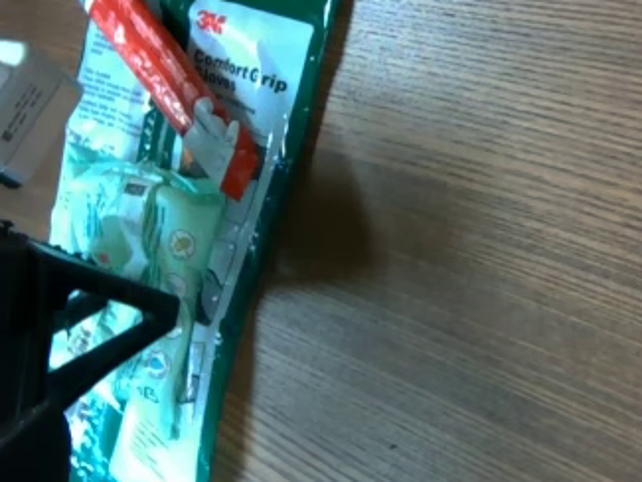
Please tell me the depth of the spot at pixel (275,85) as seen from the camera. (in meters) Answer in a sentence.
Answer:
The camera is separated from the spot at pixel (275,85) by 0.253 m.
Check whether the camera can see a dark green pack.
Answer:
yes
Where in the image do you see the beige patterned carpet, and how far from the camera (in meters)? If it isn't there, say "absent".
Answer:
absent
